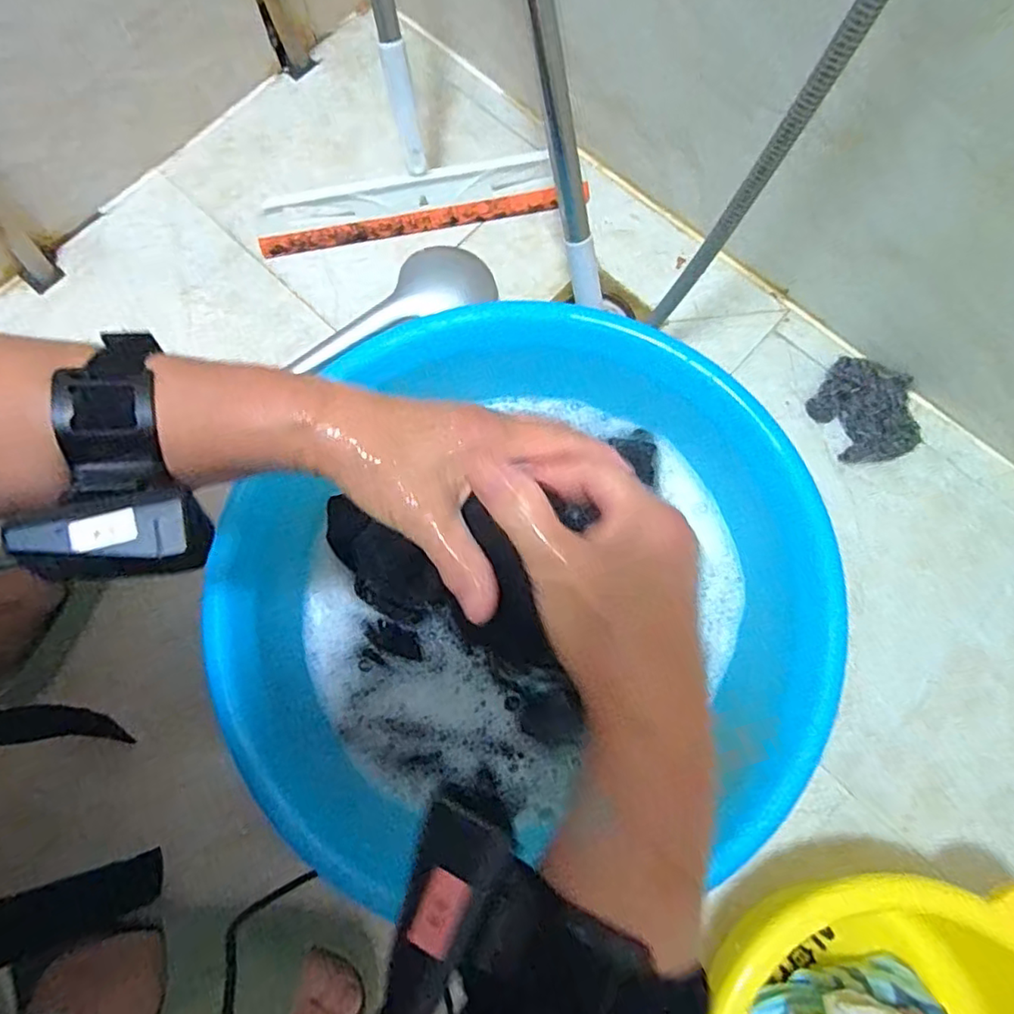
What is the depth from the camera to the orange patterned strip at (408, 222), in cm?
63.2
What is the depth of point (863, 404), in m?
0.558
